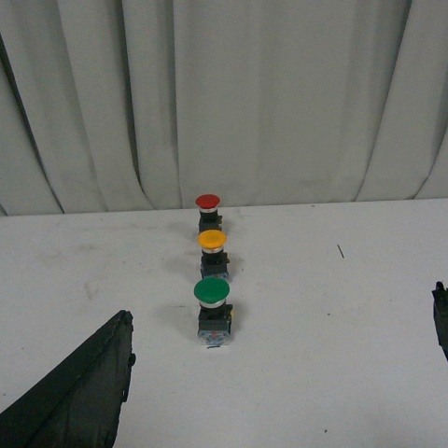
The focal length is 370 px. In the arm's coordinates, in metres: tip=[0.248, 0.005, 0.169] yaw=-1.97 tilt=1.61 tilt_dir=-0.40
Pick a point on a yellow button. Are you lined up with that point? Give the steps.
Yellow button: pixel (212, 253)
Going straight down, the gripper lands: below the image
Offset right in the image ≈ -0.050 m
Offset up in the image ≈ 0.334 m
Image right, in the arm's axes = (cos(yaw), sin(yaw)) = (cos(-1.97), sin(-1.97)) = (-0.389, -0.921)
Image up, in the arm's axes = (-sin(yaw), cos(yaw)) = (0.921, -0.389)
Move = offset right × image right + offset up × image up = -0.050 × (-0.389, -0.921) + 0.334 × (0.921, -0.389) = (0.327, -0.084) m
Target = tip + move = (0.248, 0.005) + (0.327, -0.084) = (0.575, -0.079) m
Length of the move = √(0.327² + (-0.084)²) = 0.338 m
Lined up (within 0.02 m)? 0.338 ≥ 0.02, so no
